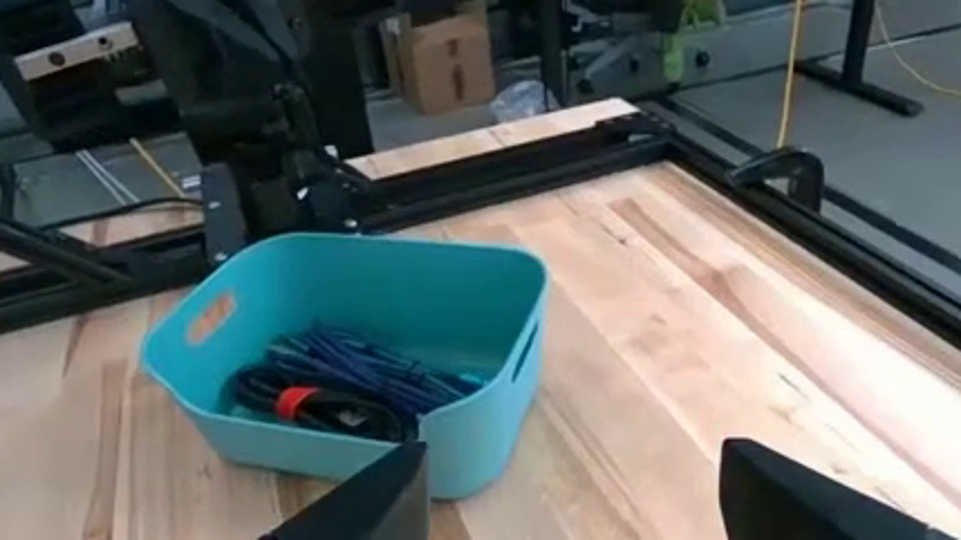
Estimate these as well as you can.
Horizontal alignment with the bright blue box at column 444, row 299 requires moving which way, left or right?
The answer is left.
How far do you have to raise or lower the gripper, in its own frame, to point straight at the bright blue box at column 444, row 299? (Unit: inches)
It's 3.1 inches down.
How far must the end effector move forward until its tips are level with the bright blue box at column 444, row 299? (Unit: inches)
13.3 inches forward.
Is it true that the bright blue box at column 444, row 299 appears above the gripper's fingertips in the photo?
Yes.
